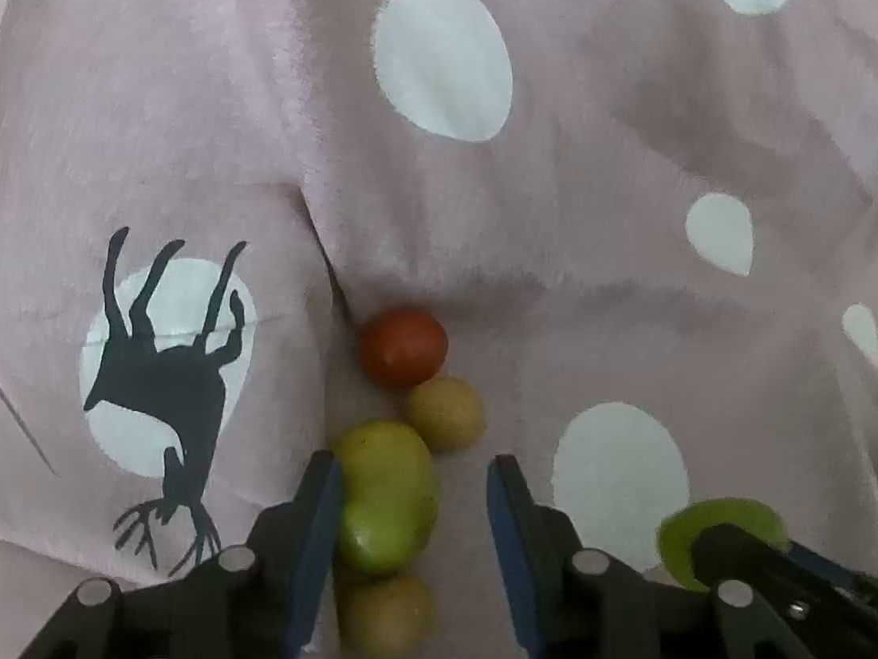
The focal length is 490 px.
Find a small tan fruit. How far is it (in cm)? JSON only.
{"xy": [445, 415], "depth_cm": 15.0}
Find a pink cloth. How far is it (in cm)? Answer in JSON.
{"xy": [419, 183], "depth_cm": 15.9}
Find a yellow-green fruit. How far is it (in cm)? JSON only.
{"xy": [387, 499], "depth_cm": 12.3}
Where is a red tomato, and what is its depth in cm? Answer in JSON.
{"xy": [403, 347], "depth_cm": 15.8}
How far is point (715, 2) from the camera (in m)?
0.149
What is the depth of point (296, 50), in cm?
12.2
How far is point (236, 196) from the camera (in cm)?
14.9
